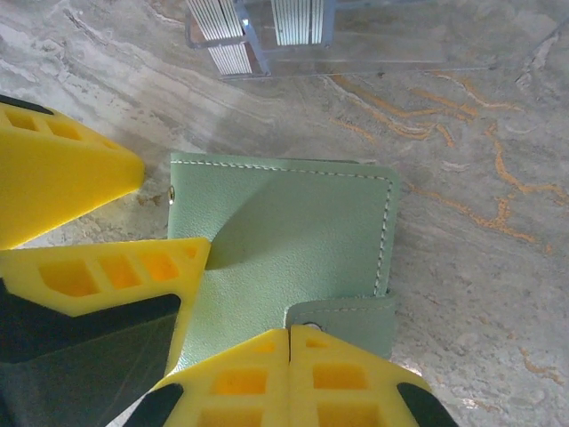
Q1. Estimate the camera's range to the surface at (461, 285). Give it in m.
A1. 0.116 m

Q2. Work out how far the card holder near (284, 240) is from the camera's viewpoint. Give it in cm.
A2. 11.1 cm

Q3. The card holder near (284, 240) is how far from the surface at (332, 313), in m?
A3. 0.027 m

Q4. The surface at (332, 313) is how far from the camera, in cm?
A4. 10.0 cm

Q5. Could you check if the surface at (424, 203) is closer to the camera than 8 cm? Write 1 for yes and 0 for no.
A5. 0

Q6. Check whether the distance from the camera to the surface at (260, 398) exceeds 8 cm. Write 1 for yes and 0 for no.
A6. 0

